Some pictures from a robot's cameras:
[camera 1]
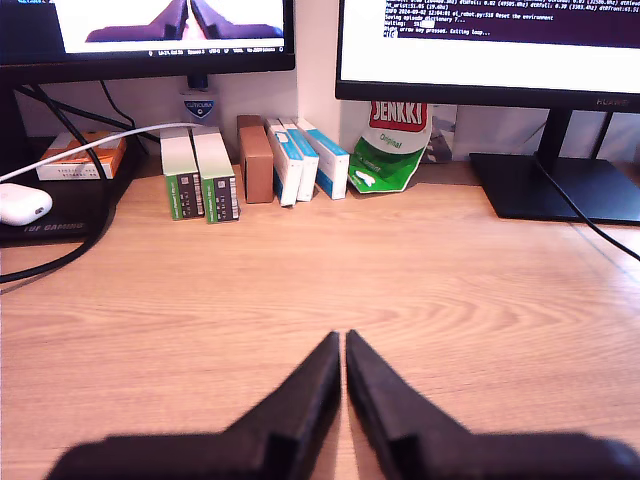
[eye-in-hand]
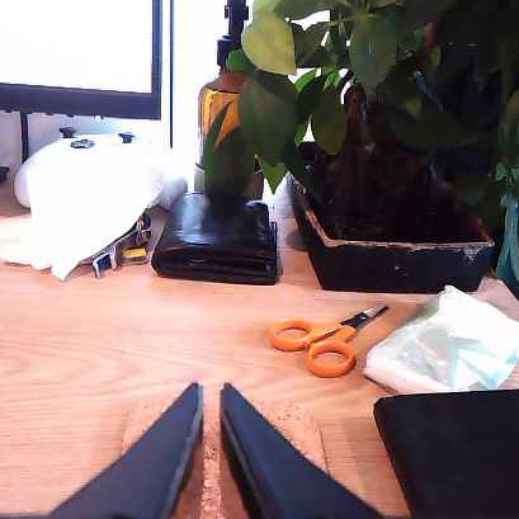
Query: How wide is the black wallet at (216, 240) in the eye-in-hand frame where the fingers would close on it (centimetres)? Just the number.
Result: 9.0
